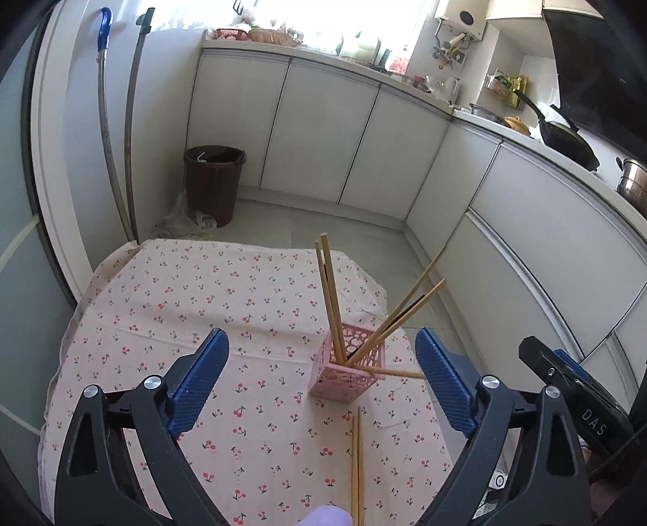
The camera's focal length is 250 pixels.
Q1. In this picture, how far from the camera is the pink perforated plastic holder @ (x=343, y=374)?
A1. around 28.0 centimeters

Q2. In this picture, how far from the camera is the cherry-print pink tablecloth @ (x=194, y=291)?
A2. around 39.8 centimeters

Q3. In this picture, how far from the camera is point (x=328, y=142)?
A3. around 103.9 centimeters

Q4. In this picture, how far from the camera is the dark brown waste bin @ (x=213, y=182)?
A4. around 82.2 centimeters

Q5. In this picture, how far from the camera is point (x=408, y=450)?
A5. around 28.3 centimeters

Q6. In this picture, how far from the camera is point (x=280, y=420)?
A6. around 28.6 centimeters

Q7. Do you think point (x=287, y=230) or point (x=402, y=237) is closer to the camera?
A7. point (x=287, y=230)

